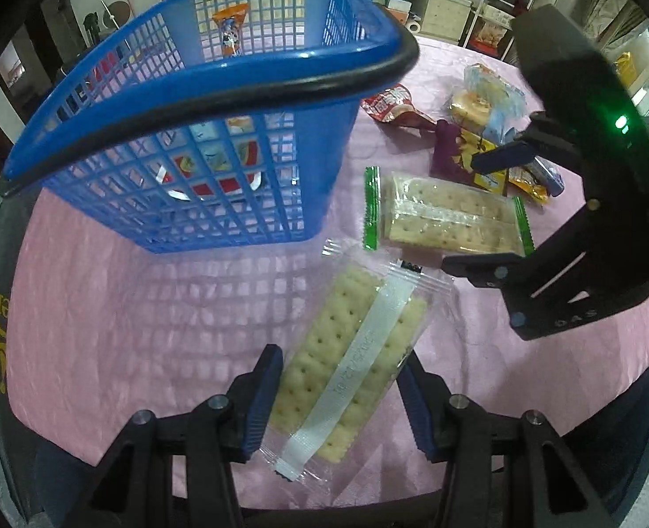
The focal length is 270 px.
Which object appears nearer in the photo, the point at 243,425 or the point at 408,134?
the point at 243,425

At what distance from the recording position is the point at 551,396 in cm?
15.2

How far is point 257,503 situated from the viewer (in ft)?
0.418

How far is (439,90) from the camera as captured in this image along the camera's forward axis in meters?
0.240

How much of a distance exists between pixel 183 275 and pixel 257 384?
12.9cm

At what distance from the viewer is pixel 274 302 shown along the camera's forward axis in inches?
6.86

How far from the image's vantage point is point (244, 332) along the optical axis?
0.167 metres

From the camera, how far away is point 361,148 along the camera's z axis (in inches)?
8.44

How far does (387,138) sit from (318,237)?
0.377 feet

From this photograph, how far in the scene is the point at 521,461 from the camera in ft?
0.145

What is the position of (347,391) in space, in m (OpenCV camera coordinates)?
(0.009, 0.050, 0.099)

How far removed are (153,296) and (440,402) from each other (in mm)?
195

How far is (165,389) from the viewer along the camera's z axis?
152mm

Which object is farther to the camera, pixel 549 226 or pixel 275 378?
pixel 549 226

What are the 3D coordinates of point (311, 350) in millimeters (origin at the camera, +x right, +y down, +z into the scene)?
(-6, 35, 107)

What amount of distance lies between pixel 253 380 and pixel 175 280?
0.129 metres

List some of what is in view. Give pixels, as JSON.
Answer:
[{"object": "clear cracker pack", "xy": [345, 362]}, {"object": "blue basket", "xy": [243, 212]}]

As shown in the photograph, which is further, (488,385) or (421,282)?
(488,385)
